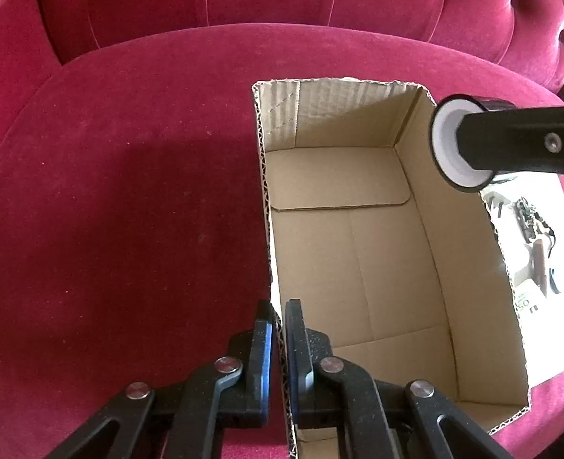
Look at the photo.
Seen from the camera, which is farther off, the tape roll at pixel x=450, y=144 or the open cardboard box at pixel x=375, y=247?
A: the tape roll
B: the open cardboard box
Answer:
B
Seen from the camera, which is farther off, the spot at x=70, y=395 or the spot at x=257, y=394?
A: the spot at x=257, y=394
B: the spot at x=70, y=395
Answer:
B
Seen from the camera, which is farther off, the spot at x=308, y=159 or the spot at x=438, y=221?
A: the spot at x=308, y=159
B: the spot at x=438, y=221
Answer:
A
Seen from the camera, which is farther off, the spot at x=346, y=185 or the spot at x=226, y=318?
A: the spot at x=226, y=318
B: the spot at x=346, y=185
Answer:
B
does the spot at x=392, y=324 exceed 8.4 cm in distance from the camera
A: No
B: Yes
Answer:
B
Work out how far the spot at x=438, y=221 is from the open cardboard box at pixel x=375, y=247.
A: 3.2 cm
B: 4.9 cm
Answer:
B
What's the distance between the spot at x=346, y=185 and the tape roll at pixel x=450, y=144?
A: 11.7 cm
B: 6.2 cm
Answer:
A
